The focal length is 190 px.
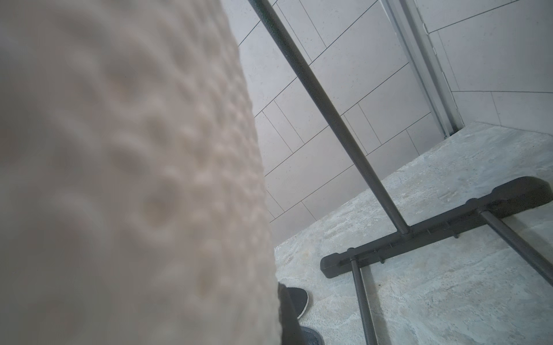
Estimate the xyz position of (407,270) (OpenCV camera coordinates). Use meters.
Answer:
(0.213, 0.124, 0.293)

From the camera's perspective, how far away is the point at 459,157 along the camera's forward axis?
0.37 meters

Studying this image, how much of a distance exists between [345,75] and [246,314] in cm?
51.1

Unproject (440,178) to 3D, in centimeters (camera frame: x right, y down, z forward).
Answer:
(32.5, -0.7, 36.4)

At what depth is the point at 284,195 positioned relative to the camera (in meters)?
0.59

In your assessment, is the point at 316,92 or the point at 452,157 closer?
the point at 316,92

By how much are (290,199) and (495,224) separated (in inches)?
16.25

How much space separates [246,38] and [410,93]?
1.308 feet

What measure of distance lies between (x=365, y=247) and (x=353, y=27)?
421mm

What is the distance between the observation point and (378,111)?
0.47m

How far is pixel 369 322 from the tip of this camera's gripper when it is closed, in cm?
26.0

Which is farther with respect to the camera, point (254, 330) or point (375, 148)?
point (375, 148)

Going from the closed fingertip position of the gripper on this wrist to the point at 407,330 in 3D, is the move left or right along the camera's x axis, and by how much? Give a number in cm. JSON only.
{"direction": "right", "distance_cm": 17.7}

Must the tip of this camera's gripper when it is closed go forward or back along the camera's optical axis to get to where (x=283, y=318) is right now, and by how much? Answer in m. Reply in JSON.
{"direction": "back", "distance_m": 0.027}

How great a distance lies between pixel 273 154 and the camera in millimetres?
545

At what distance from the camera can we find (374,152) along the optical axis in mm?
511

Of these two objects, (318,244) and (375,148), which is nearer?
(318,244)

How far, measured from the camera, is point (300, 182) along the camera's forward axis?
56.9 centimetres

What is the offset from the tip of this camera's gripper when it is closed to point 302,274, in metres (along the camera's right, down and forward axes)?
(0.077, 0.142, 0.336)

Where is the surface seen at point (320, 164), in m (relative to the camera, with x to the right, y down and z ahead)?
(0.148, -0.048, 0.541)

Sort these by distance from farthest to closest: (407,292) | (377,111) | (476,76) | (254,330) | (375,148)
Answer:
1. (375,148)
2. (377,111)
3. (476,76)
4. (407,292)
5. (254,330)

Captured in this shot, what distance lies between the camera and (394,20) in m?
0.38

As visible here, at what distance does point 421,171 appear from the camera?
0.41 metres

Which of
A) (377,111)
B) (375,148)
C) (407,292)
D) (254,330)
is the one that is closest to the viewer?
(254,330)

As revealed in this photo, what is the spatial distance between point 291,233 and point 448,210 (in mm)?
408

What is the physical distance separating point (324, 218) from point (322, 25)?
422 mm

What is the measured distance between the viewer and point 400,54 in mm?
421
